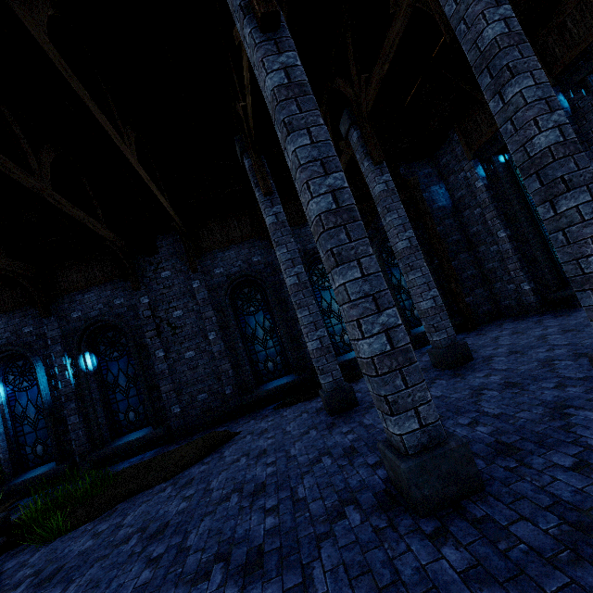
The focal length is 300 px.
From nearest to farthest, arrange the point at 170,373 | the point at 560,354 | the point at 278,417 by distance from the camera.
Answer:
the point at 560,354, the point at 278,417, the point at 170,373

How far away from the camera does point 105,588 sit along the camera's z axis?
340 cm

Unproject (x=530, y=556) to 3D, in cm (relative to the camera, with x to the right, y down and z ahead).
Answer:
(165, 184, 210)

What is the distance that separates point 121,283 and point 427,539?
36.3 ft

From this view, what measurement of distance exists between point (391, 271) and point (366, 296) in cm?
924

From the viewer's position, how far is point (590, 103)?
23.2 feet

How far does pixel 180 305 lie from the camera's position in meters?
10.5

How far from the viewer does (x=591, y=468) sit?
106 inches

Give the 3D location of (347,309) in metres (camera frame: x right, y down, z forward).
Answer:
(0.56, 0.15, 3.21)

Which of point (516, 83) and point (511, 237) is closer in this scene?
point (516, 83)

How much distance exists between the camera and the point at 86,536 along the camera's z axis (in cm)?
497

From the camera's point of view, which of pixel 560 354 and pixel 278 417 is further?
pixel 278 417

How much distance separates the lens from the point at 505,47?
3.84 m

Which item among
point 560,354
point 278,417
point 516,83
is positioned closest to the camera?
point 516,83

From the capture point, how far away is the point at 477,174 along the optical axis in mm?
10430

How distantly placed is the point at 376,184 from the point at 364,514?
719cm

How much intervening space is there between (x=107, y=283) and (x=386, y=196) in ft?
31.6

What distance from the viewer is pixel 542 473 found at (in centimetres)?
283

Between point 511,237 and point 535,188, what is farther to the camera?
point 511,237

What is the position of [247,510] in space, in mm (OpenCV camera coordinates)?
(-659, 2893, 4016)

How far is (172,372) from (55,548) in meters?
5.48

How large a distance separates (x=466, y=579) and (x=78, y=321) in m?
11.9

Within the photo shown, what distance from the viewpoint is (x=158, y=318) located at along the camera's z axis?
408 inches
